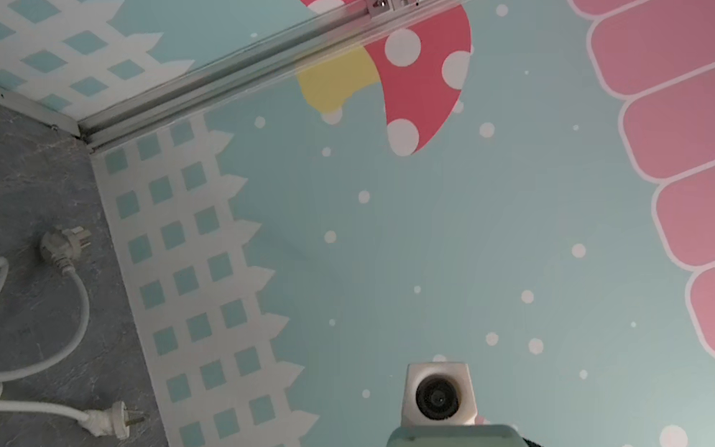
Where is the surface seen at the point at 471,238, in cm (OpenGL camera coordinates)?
(14.4, -1.8, -58.2)

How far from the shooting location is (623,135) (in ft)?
1.817

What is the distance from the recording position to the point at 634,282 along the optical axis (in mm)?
523

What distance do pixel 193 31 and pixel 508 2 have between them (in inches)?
15.13

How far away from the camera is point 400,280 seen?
0.598 m

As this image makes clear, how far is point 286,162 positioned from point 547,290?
1.211ft

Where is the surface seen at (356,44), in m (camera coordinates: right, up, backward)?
(0.005, 0.217, -0.659)

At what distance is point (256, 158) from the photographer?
67.3cm

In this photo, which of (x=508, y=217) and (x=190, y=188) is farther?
(x=190, y=188)

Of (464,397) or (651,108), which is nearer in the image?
(464,397)

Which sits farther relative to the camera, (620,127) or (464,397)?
(620,127)

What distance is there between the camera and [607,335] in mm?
522

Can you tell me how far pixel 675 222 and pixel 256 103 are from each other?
549mm

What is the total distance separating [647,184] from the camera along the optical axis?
0.537 metres

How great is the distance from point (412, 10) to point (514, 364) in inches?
17.10

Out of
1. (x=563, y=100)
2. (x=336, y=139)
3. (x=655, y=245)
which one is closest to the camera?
(x=655, y=245)

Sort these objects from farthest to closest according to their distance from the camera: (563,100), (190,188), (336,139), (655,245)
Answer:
1. (190,188)
2. (336,139)
3. (563,100)
4. (655,245)

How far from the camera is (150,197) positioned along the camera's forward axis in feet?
2.309

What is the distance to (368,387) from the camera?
588 millimetres

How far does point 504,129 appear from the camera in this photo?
593mm

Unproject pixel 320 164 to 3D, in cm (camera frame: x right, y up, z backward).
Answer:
(-4.2, 7.0, -64.9)

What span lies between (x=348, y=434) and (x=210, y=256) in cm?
28.3

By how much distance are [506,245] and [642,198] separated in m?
0.169
